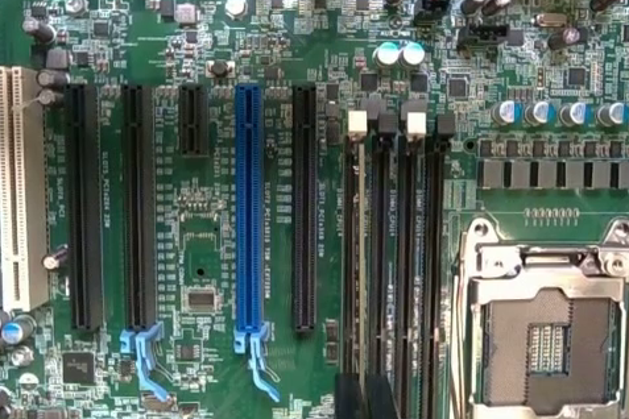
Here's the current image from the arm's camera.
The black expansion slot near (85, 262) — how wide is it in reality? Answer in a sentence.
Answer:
The black expansion slot near (85, 262) is approximately 12mm in width.
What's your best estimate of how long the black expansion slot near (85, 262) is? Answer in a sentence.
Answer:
The true length of the black expansion slot near (85, 262), not its pixel size, is 90mm.
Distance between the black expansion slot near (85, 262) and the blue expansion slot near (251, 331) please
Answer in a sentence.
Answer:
A straight line from the black expansion slot near (85, 262) to the blue expansion slot near (251, 331) would be 67mm long.
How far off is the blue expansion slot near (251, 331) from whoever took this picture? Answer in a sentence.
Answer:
From where the picture was taken, the blue expansion slot near (251, 331) is about 193mm away.
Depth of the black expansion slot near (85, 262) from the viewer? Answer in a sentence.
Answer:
The distance from the camera to the black expansion slot near (85, 262) is 193mm.
